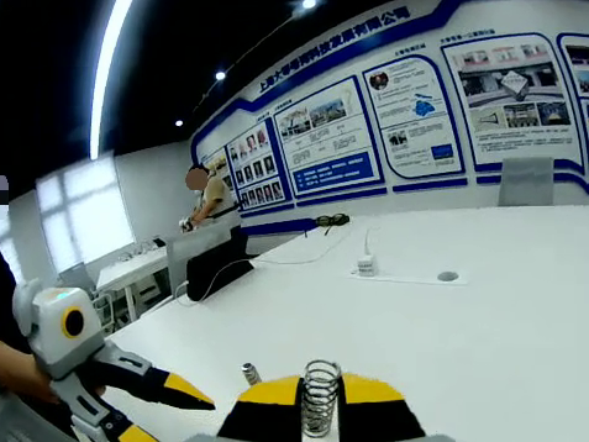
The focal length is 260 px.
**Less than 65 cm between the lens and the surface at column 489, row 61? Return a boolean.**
False

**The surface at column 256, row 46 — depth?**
~268 cm.

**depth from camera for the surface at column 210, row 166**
~433 cm.

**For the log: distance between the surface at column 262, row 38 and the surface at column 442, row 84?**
~211 cm.

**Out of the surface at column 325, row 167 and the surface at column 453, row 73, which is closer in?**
The surface at column 453, row 73.

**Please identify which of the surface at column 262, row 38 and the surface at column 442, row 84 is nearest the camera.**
The surface at column 442, row 84.

